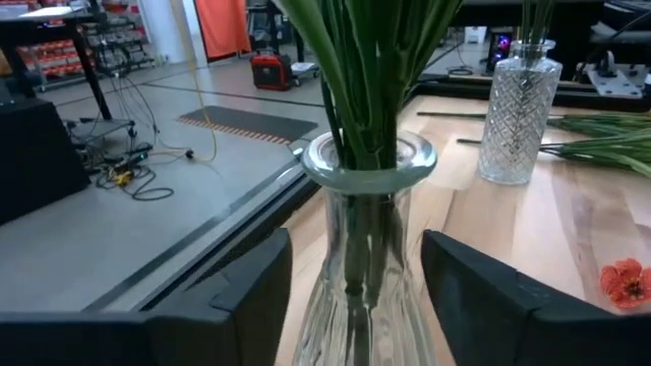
Query: If something is placed just right of the orange petal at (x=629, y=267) in the picture, is it on the side of the orange petal that faces the diamond-cut vase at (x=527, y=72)?
Result: no
Query: With x increasing toward the image's left edge, which of the diamond-cut vase or the orange petal has the larger x?
Result: the diamond-cut vase
